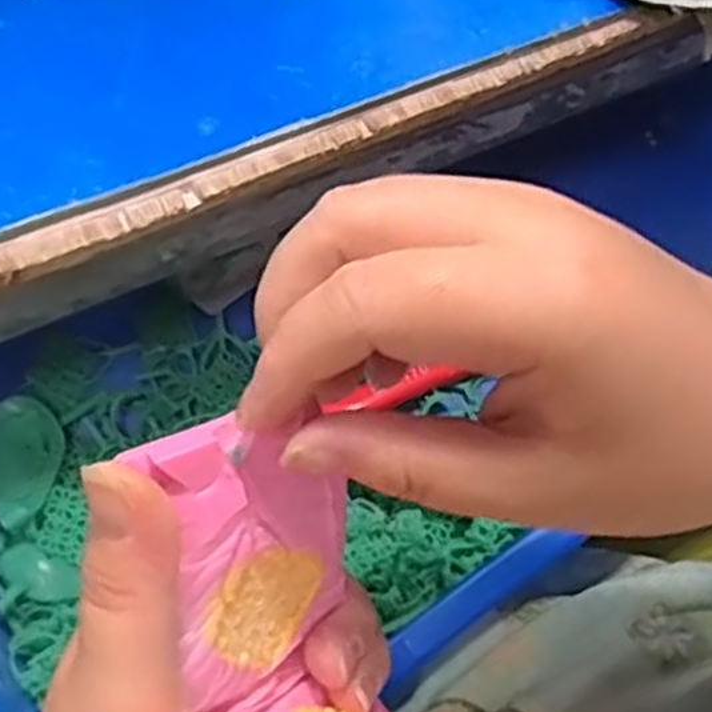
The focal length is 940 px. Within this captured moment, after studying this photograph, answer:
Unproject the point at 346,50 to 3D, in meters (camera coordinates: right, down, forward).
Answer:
(-0.003, -0.103, 0.311)

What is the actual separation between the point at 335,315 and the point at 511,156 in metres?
0.307

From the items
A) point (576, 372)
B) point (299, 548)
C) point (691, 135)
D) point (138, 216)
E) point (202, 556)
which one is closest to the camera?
point (576, 372)

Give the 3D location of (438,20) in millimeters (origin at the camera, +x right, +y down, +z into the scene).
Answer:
(28, -114, 315)

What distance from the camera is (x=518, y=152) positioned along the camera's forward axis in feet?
1.531

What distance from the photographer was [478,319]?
0.577 feet

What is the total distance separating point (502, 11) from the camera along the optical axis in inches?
12.46

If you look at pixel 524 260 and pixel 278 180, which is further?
pixel 278 180

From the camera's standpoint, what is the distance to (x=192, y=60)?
309 mm

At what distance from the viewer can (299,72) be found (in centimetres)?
30.7

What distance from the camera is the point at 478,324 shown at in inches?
6.93

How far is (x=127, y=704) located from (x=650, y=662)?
0.196m

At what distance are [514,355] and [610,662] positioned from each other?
17.4 cm

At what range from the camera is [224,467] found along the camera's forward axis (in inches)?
8.32

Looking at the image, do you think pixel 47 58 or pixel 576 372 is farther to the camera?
pixel 47 58

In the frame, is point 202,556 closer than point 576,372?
No

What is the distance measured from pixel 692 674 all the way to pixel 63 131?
27.4 cm

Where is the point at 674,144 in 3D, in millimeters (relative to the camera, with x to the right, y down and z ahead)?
(154, -103, 461)

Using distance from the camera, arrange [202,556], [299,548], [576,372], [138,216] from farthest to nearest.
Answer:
[138,216], [299,548], [202,556], [576,372]

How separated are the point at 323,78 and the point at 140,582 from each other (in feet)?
0.604

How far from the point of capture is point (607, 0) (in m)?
0.318

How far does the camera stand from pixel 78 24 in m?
0.312

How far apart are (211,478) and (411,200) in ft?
0.247
